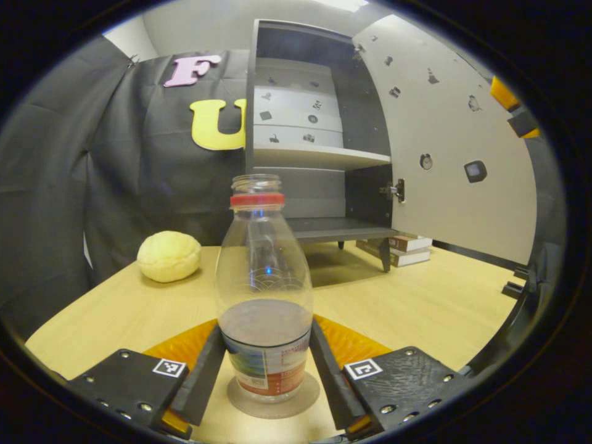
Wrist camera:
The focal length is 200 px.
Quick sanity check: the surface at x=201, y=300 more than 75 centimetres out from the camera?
no

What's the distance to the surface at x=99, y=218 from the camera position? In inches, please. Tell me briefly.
The surface at x=99, y=218 has a depth from the camera of 20.8 inches.

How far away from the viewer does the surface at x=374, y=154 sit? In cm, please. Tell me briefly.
Looking through the camera, the surface at x=374, y=154 is about 42.6 centimetres away.

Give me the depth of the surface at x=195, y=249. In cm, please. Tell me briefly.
Looking through the camera, the surface at x=195, y=249 is about 43.0 centimetres away.

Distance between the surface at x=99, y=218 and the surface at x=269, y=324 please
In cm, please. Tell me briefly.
The distance of the surface at x=99, y=218 from the surface at x=269, y=324 is about 92.9 centimetres.

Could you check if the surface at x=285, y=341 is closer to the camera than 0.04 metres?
no

